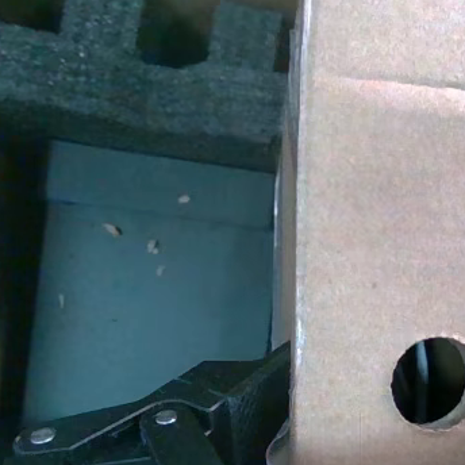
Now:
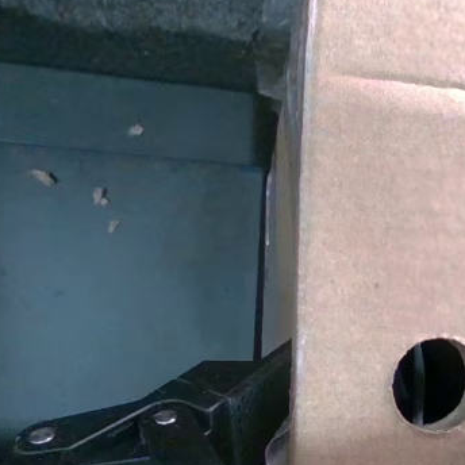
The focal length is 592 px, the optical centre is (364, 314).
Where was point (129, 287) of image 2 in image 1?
[170, 320]
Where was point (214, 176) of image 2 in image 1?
[243, 235]
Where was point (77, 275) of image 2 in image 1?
[131, 307]
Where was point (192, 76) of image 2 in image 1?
[230, 159]
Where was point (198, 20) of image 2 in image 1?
[230, 125]
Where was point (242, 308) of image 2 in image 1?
[259, 343]
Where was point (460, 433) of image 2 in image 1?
moved
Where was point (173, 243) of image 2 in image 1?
[207, 287]
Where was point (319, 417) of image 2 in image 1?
moved
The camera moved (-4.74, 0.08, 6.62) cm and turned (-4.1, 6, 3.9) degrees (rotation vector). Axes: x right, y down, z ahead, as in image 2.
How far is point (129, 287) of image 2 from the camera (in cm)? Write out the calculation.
Match in image 1: (170, 320)
Lens distortion: small
Corrected for the turn = (170, 320) rotated by (4.1, -6, -3.9) degrees = (98, 293)
Shift in x = 98 - 129 = -31 px
Pixels from centre = 98 - 364 = -266 px
Depth = (focal length * move right - pixels from centre * move ahead) / shift = (592 * (-4.74) - (-266) * 6.62) / (-31) = (-2806.08 - (-1760.92)) / (-31) = -1045.16 / (-31) = 33.7 cm
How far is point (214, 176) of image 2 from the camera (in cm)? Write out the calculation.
Match in image 1: (243, 235)
Lens distortion: small
Corrected for the turn = (243, 235) rotated by (4.1, -6, -3.9) degrees = (168, 199)
Shift in x = 168 - 214 = -46 px
Pixels from centre = 168 - 364 = -196 px
Depth = (focal length * move right - pixels from centre * move ahead) / shift = (592 * (-4.74) - (-196) * 6.62) / (-46) = (-2806.08 - (-1297.52)) / (-46) = -1508.56 / (-46) = 32.8 cm
